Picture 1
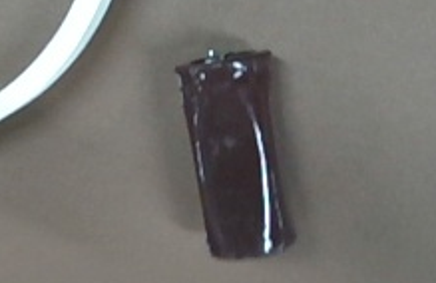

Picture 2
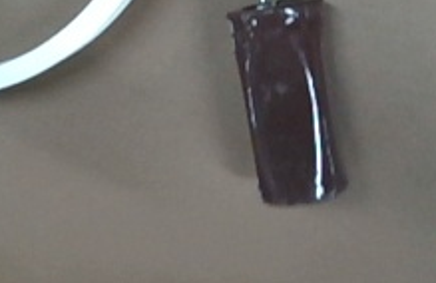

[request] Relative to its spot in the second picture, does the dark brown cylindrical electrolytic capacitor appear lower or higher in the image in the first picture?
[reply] lower
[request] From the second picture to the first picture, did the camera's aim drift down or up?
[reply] up
